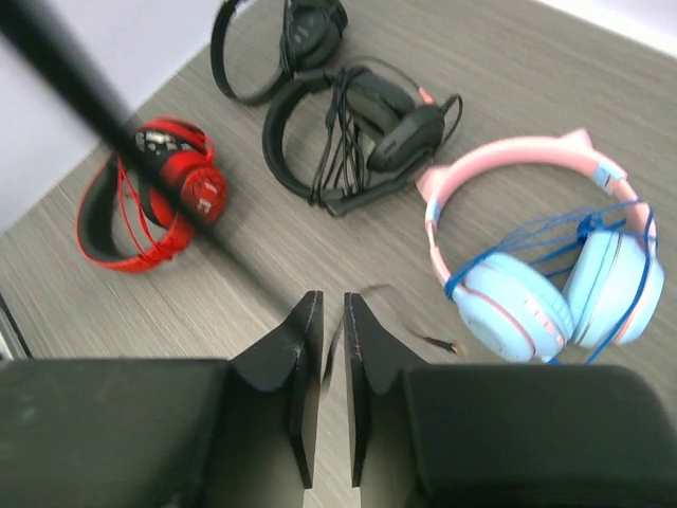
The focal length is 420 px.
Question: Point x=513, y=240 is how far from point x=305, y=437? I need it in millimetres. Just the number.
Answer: 345

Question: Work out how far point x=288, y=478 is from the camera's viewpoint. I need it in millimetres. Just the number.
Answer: 76

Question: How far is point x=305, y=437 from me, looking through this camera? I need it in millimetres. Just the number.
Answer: 90

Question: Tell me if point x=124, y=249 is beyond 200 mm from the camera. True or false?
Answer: True

